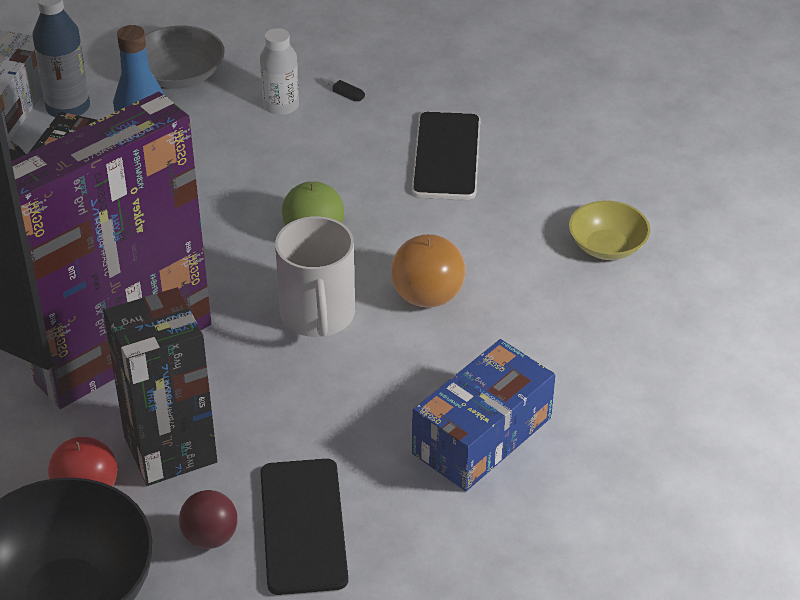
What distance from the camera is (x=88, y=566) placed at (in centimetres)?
161.8

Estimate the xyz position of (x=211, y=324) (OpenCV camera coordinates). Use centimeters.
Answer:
(-20.8, 2.7, 186.0)

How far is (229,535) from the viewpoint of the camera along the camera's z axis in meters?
1.62

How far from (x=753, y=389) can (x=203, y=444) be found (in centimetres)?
58.5

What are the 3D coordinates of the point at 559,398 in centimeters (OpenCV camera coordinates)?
(16.9, 10.4, 178.3)

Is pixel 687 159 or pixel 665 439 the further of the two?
pixel 687 159

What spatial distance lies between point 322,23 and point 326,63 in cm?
9.1

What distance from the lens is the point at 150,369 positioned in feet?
5.21

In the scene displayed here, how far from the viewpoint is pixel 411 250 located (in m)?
1.84

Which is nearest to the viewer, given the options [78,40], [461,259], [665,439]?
[665,439]

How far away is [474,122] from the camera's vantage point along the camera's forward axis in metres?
2.11

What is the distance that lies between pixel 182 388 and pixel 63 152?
254 millimetres

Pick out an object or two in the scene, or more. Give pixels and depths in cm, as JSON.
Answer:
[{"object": "phone", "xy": [303, 527], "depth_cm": 164.8}, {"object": "plug", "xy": [345, 89], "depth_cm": 215.0}]

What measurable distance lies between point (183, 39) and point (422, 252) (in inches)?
22.43

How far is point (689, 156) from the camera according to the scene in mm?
2073

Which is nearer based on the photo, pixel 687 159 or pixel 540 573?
pixel 540 573

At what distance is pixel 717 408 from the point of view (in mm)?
1773

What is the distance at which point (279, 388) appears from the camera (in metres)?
1.79
